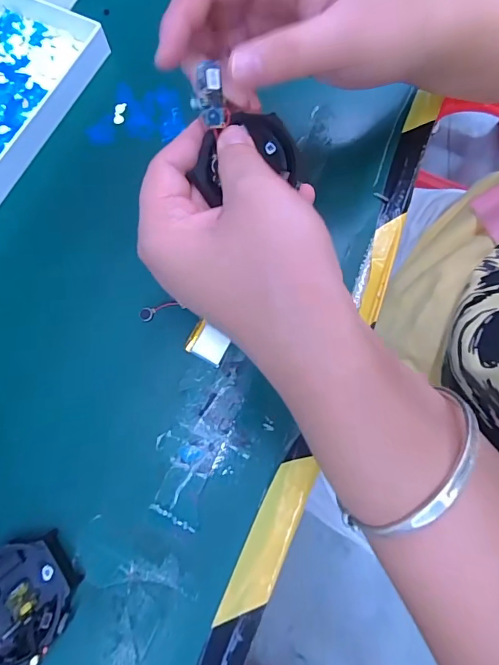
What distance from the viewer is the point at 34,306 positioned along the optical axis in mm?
259

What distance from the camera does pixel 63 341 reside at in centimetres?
25.7

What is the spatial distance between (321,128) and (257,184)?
0.16m

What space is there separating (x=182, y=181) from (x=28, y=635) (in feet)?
0.73

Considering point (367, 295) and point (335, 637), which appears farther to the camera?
point (335, 637)

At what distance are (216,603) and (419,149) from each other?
0.29m

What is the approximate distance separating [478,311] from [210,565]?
8.46 inches

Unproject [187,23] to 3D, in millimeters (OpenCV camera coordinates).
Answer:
(-26, -132, 156)

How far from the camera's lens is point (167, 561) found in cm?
24.0

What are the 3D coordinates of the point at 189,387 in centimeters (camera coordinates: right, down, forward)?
(-3.4, 2.6, 25.1)

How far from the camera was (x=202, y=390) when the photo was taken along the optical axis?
0.25m

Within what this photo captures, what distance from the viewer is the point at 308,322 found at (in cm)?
13.9

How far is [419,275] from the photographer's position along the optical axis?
37.3 centimetres

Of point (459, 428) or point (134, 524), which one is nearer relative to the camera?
point (459, 428)

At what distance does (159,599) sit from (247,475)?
0.07 metres

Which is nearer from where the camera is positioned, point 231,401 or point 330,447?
point 330,447

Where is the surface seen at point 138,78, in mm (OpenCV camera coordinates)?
(-84, -195, 287)

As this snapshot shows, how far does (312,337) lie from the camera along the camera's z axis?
139mm

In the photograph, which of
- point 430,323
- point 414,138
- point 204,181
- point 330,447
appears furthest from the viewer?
point 430,323

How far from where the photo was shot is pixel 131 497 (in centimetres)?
24.3

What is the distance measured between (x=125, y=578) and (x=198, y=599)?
0.123 feet

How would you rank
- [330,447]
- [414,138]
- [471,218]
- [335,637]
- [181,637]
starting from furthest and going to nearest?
[335,637], [471,218], [414,138], [181,637], [330,447]

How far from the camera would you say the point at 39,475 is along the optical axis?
24.6 centimetres
